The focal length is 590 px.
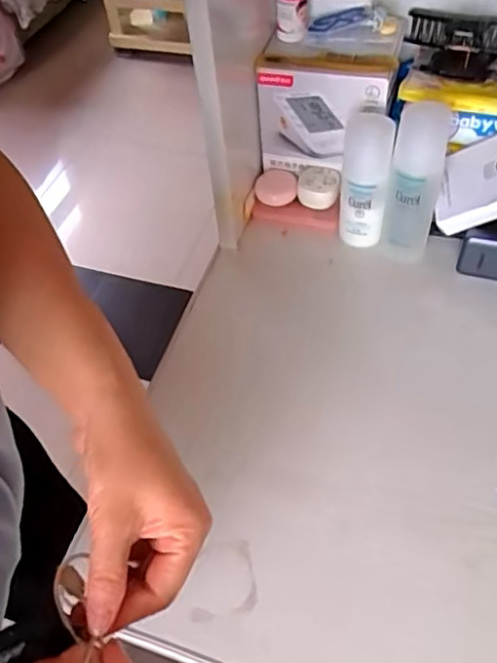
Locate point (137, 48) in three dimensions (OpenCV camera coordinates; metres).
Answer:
(-0.450, -1.155, 2.318)

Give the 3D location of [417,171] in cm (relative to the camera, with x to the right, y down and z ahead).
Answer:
(15.3, -14.6, 53.2)

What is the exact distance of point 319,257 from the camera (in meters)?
0.63

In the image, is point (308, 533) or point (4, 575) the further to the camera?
point (308, 533)

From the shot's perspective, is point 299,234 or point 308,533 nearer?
point 308,533

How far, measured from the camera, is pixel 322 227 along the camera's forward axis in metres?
0.65

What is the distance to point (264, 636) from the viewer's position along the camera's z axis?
1.400ft

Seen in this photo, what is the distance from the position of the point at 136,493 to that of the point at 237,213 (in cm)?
38.1

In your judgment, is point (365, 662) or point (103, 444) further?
point (365, 662)

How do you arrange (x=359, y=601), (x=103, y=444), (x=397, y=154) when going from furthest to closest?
(x=397, y=154)
(x=359, y=601)
(x=103, y=444)

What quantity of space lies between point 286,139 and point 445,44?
7.15 inches

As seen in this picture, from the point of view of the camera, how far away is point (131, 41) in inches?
88.82

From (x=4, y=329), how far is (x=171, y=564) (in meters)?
0.17

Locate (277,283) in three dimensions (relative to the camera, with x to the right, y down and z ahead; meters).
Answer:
(0.031, -0.053, 0.630)

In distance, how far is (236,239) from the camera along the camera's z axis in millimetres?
650

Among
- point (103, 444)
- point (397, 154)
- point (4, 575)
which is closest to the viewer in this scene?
point (103, 444)

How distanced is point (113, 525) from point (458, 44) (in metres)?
0.54

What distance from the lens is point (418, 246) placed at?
0.60 meters

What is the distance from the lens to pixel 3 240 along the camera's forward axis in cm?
36.2

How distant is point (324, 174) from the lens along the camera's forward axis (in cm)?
64.5

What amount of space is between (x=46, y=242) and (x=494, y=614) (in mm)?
393

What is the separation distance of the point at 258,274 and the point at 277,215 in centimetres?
7.5

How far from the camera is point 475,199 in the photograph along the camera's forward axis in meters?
0.56
